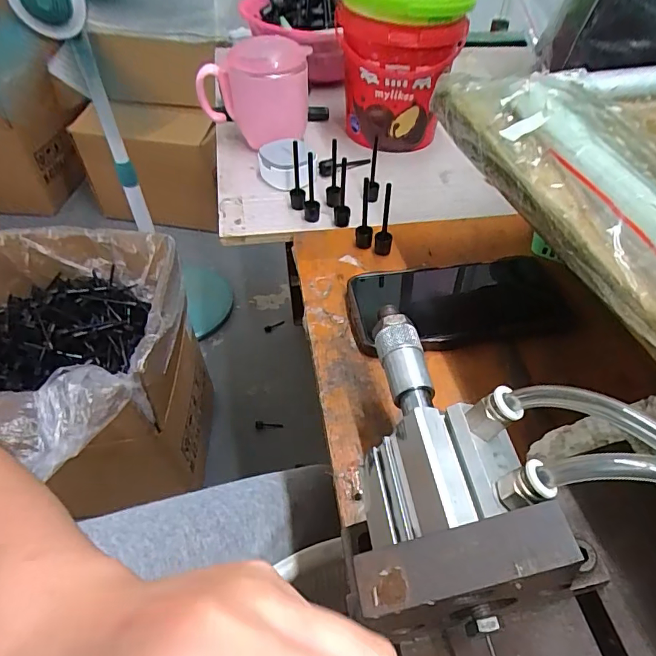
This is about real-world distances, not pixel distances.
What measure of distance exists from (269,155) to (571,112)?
302mm

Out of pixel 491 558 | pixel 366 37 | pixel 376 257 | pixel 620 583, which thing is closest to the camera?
pixel 491 558

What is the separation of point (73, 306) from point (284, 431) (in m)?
0.505

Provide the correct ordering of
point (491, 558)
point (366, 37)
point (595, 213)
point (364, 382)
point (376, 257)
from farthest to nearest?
1. point (366, 37)
2. point (376, 257)
3. point (364, 382)
4. point (595, 213)
5. point (491, 558)

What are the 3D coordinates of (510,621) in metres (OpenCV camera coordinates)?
(0.075, 0.121, 0.180)

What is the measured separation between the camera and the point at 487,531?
0.469ft

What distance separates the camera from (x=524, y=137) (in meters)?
0.256

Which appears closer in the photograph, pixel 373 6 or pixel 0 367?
pixel 373 6

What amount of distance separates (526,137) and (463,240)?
6.74 inches

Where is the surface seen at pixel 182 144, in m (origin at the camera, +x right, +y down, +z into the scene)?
(-0.401, -0.512, 1.362)

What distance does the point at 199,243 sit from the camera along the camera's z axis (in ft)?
4.982

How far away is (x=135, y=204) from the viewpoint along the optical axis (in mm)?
1115

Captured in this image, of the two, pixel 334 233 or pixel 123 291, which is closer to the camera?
pixel 334 233

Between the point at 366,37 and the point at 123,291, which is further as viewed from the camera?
the point at 123,291

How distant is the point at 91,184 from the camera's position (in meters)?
1.598

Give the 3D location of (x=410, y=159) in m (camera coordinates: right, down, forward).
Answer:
(0.096, -0.193, 0.535)

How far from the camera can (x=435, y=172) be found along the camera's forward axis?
505 millimetres

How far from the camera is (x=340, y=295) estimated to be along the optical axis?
0.369m

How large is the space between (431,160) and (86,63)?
0.724 meters

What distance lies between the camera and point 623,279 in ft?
0.585

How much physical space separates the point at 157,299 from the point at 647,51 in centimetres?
68.3

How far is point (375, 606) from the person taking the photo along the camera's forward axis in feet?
0.459

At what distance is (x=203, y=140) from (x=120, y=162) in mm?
315
